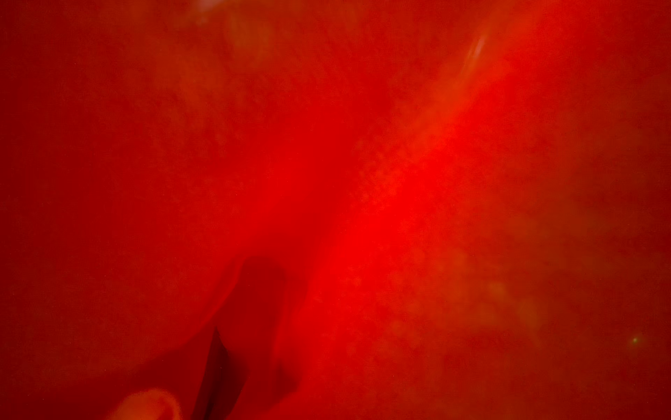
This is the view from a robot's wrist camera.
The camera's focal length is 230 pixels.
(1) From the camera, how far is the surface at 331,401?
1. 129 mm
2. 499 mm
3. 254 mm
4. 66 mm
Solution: 4
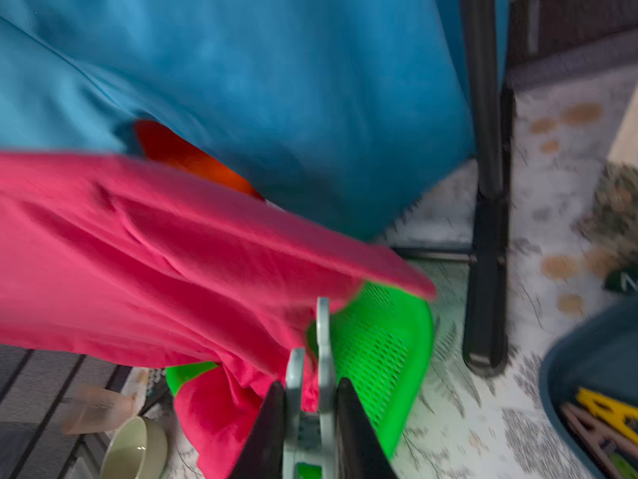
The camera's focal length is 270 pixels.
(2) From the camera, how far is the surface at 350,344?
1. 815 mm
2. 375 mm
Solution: 2
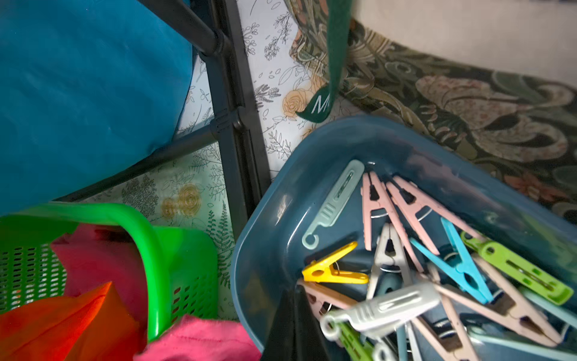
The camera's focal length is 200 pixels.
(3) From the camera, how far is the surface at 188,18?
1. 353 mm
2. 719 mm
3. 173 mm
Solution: 3
